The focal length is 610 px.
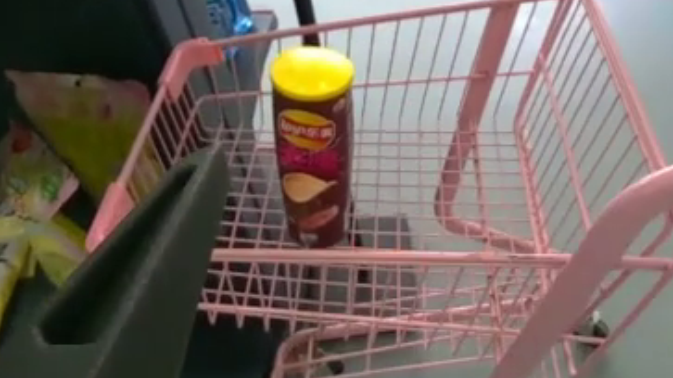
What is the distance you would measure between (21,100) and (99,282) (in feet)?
2.314

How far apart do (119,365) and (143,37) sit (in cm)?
63.6

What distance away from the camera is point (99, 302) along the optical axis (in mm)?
94

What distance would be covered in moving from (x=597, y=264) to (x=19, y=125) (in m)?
0.581

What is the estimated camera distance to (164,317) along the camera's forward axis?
99 mm

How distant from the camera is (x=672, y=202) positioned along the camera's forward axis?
0.326 metres

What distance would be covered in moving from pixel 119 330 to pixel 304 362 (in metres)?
1.047

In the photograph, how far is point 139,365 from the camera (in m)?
0.091

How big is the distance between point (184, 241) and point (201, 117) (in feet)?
2.022

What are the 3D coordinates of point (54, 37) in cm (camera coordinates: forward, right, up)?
(68.6, -29.6, 16.1)

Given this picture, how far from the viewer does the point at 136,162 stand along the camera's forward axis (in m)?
0.562

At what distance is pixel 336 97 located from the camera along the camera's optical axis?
0.484 meters

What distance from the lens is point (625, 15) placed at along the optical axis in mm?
1792

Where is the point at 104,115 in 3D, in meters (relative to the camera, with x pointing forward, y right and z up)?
(0.696, -0.248, 0.080)

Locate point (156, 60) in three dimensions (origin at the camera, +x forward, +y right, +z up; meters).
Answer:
(0.691, -0.193, 0.141)

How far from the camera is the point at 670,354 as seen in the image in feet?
3.403

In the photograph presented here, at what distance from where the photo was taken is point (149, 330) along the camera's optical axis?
9.4 cm
